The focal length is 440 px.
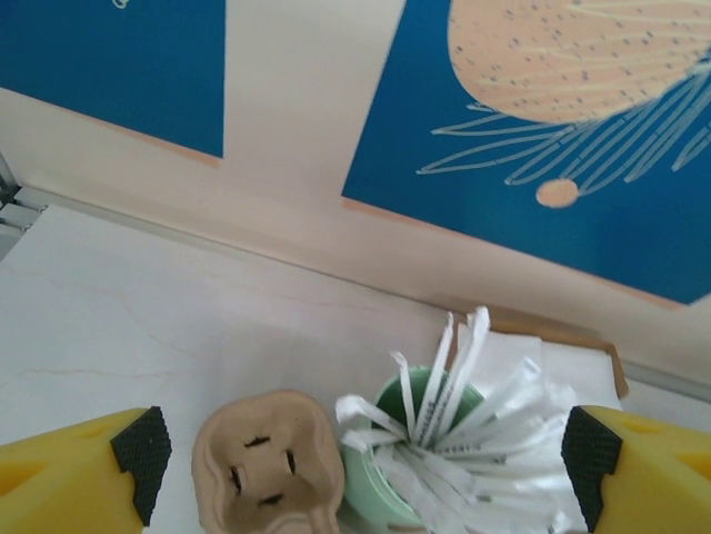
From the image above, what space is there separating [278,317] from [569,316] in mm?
362

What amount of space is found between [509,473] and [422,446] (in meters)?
0.095

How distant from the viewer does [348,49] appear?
33.0 cm

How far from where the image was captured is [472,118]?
35.7 centimetres

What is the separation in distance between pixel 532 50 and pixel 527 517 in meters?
0.302

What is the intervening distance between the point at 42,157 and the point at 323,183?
1.061ft

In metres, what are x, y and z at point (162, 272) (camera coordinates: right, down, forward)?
(-0.219, 0.006, 0.494)

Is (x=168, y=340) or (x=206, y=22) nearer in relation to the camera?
(x=206, y=22)

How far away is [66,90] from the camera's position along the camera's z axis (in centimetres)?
40.5

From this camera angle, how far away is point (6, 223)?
497 mm

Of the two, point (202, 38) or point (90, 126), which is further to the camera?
point (90, 126)

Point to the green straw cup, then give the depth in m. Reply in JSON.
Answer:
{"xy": [372, 490], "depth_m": 0.303}

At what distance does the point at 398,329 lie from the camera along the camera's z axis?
0.530 metres

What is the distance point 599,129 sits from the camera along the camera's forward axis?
13.57 inches

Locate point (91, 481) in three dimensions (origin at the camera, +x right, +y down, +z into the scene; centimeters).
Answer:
(-4.3, 3.5, 7.0)

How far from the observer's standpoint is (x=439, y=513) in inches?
9.49

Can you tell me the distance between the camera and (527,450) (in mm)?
273
